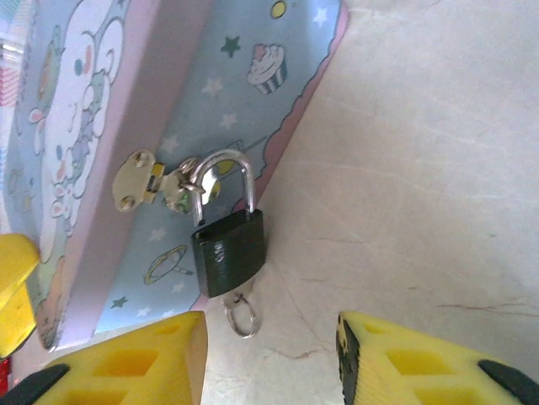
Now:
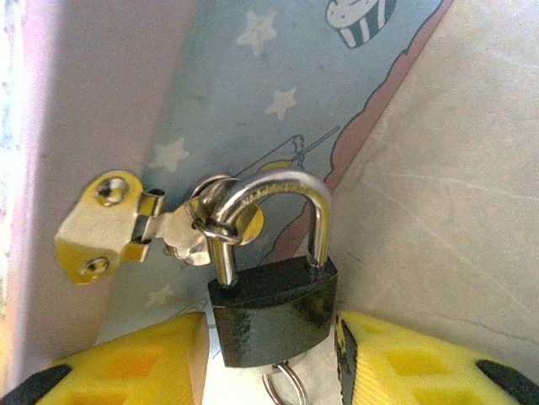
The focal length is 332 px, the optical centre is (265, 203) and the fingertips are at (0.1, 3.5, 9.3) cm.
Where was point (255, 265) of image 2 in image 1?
[217, 220]
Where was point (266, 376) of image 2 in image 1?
[230, 312]
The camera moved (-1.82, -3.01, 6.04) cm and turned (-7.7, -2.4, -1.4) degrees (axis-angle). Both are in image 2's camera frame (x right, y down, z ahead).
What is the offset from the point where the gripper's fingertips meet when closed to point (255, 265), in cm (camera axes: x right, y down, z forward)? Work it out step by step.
Same point in image 1: (217, 220)
Lens distortion: small
Corrected for the turn = (217, 220) rotated by (7.7, 2.4, 1.4) degrees = (231, 174)
Disparity in y = 174 − 265 = -91 px
Pixels from centre = 174 − 203 = -29 px
Depth = (focal length × move down − pixels from centre × move ahead) ÷ disparity = (332 × (-3.01) − (-29) × 6.04) ÷ (-91) = (-999.32 − (-175.16)) ÷ (-91) = -824.16 ÷ (-91) = 9.1 cm
Right of the camera = (x − centre x) × depth ÷ focal length = (255 − 265) × 9.1 ÷ 332 = -0.3 cm
Down from the camera = (y − centre y) × depth ÷ focal length = (265 − 203) × 9.1 ÷ 332 = 1.7 cm
Offset = (right, down, depth) − fingertips = (-0.3, 1.7, 9.1) − (0.1, 3.5, 9.3) = (-0.4, -1.8, -0.2) cm
Would the fingertips close on that exact spot? maybe
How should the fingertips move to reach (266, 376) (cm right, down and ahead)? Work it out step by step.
Same point in image 1: (230, 312)
Lens distortion: small
Corrected for the turn = (230, 312) rotated by (7.7, 2.4, 1.4) degrees = (243, 263)
Disparity in y = 263 − 376 = -113 px
Pixels from centre = 263 − 203 = 60 px
Depth = (focal length × move down − pixels from centre × move ahead) ÷ disparity = (332 × (-3.01) − 60 × 6.04) ÷ (-113) = (-999.32 − 362.4) ÷ (-113) = -1361.72 ÷ (-113) = 12.1 cm
Right of the camera = (x − centre x) × depth ÷ focal length = (266 − 265) × 12.1 ÷ 332 = 0.0 cm
Down from the camera = (y − centre y) × depth ÷ focal length = (376 − 203) × 12.1 ÷ 332 = 6.3 cm
Offset = (right, down, depth) − fingertips = (0.0, 6.3, 12.1) − (0.1, 3.5, 9.3) = (-0.1, 2.8, 2.8) cm
Would the fingertips close on that exact spot? no
